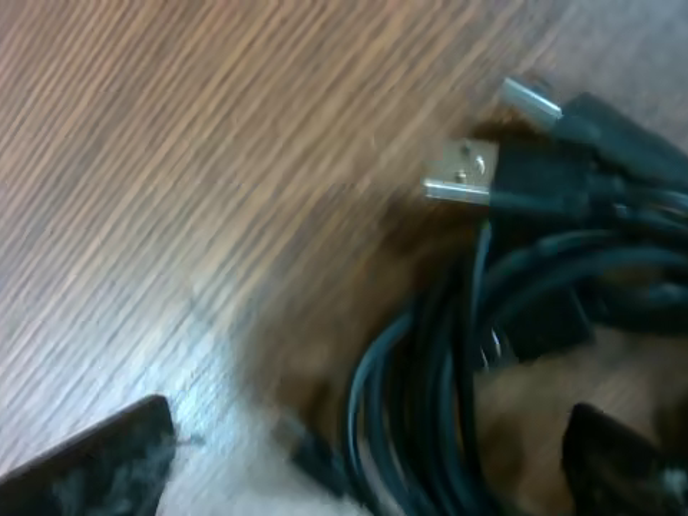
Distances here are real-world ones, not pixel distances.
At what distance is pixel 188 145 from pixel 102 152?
0.022 meters

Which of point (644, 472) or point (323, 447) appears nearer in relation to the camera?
point (644, 472)

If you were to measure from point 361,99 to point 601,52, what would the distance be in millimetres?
55

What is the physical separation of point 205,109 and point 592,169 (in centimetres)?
9.0

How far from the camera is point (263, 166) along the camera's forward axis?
113 millimetres

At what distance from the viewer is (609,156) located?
97 millimetres

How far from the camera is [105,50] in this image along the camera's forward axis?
0.383 feet

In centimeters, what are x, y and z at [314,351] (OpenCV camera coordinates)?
(-0.7, 2.3, 11.4)

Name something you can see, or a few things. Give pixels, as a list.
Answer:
- cables (589,287)

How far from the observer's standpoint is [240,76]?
113 millimetres

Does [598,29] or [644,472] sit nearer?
[644,472]

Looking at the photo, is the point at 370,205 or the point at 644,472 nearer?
the point at 644,472

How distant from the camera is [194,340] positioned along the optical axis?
0.118 m

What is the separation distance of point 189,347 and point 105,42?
0.254 ft

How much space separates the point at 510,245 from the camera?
0.101 m

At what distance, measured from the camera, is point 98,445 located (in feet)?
0.238

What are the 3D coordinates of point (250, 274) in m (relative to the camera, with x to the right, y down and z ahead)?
(-0.023, 0.004, 0.115)

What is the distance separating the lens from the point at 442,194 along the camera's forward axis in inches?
4.23
